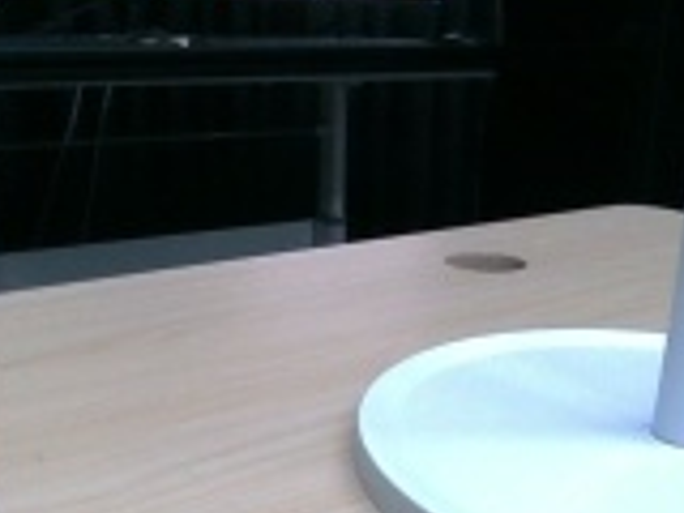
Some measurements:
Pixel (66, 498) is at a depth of 27.0 centimeters.
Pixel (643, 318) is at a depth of 46.5 centimeters.
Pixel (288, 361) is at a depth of 39.1 centimeters.
